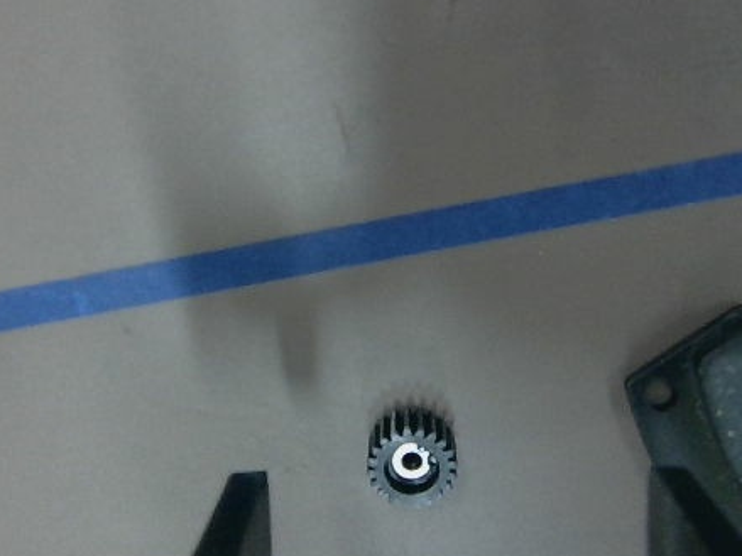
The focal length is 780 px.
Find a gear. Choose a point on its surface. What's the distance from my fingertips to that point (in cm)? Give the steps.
Where the fingertips would meet: pixel (455, 500), depth ≈ 16.0 cm
Gear: pixel (411, 445), depth ≈ 18.8 cm
Forward = object depth − fingertip depth = 18.8 − 16.0 = 2.8 cm
Right of the fingertips ≈ -0.8 cm
Down from the fingertips ≈ -0.3 cm
Total distance = √(forward² + right² + down²) = √(2.8² + (-0.8)² + (-0.3)²) = 2.9 cm
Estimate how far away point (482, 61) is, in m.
0.173
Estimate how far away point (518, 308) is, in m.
0.187
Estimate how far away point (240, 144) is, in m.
0.178
